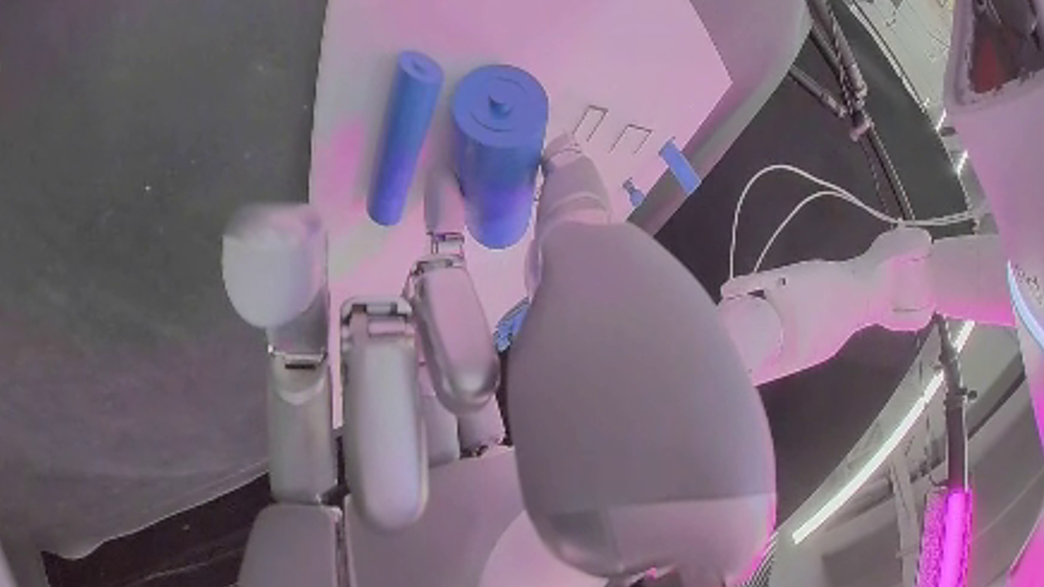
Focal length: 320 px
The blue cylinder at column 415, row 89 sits 81 millimetres from the camera.
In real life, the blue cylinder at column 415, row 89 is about 48 millimetres long.
